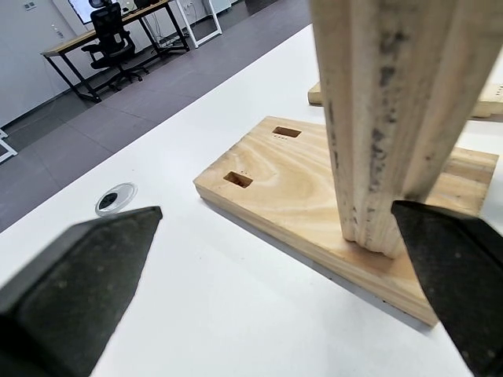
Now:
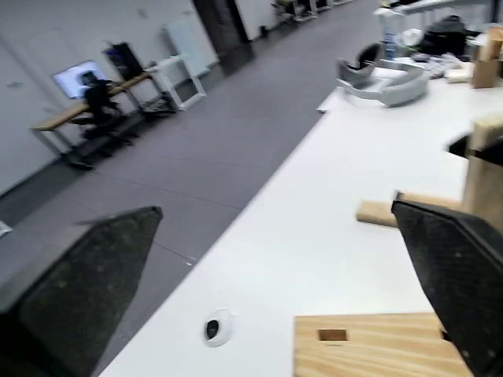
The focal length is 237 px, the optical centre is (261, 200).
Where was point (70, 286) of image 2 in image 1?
on the gripper
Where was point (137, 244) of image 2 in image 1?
on the gripper
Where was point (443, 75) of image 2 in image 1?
out of view
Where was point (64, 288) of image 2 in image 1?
on the gripper
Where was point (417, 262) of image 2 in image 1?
on the gripper
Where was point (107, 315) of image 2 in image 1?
on the gripper
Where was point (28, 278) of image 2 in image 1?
on the gripper
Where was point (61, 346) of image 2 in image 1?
on the gripper
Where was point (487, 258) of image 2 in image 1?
on the gripper
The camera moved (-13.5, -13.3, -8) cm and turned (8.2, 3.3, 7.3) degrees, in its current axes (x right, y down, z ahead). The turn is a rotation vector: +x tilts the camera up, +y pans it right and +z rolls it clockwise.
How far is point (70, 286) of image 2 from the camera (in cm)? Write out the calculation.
Match in image 1: it moves with the camera, so can't triangulate
Depth by eye ~ 5.4 cm
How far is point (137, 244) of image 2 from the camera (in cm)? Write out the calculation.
Match in image 1: it moves with the camera, so can't triangulate
Depth by eye ~ 7.8 cm
